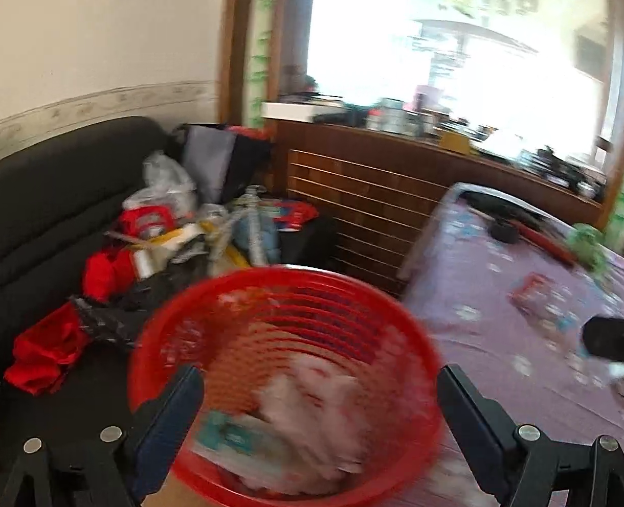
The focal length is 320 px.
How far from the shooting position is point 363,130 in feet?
3.080

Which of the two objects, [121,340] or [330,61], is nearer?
[121,340]

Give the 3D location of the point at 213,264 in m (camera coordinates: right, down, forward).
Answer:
(-0.226, 0.023, 0.700)

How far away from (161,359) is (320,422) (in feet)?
0.499

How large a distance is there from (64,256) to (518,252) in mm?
1075

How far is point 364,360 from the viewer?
0.857 ft

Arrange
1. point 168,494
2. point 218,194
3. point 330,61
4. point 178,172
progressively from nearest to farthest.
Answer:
point 168,494 → point 178,172 → point 218,194 → point 330,61

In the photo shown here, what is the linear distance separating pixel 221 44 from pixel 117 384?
1.282m

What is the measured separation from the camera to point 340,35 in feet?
3.415

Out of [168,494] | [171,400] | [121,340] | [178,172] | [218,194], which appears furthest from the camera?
[218,194]

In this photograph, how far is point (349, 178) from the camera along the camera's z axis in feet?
3.383

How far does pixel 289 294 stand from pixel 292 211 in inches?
30.07

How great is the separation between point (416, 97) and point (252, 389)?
3.339 ft

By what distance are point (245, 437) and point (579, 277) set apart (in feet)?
1.890

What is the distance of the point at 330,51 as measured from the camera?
108.7cm

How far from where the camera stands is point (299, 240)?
3.045 ft

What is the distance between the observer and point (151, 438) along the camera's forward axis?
0.064 m

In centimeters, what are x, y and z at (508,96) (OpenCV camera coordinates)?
(65.1, -55.0, 81.5)

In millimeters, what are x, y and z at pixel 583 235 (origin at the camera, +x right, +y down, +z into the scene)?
(541, -50, 454)

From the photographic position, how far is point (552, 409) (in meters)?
0.190

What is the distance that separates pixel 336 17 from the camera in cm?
101.5

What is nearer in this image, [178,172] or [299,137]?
[178,172]

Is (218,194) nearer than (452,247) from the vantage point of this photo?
No
